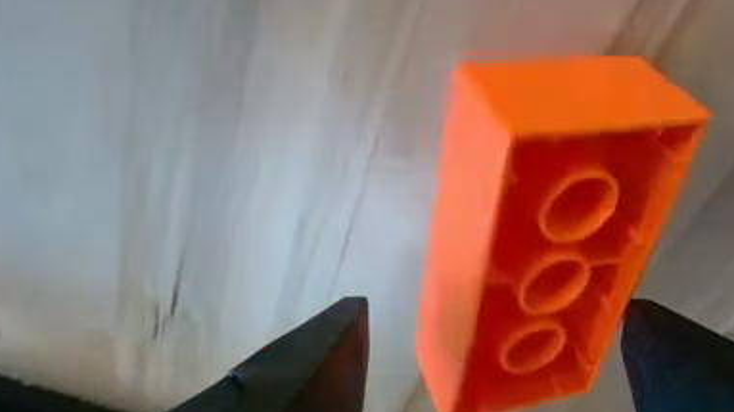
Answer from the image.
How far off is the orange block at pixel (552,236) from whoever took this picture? 8.3 centimeters from the camera.
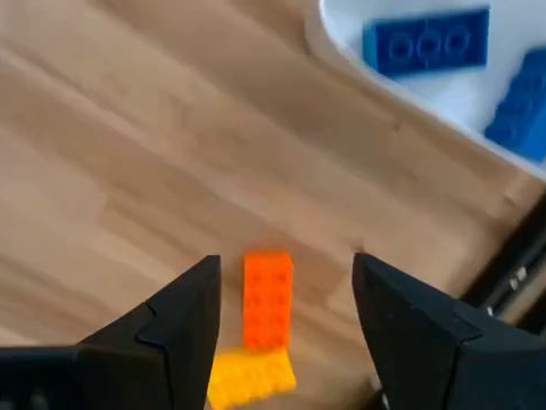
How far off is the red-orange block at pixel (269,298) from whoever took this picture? 24.7 centimeters from the camera.
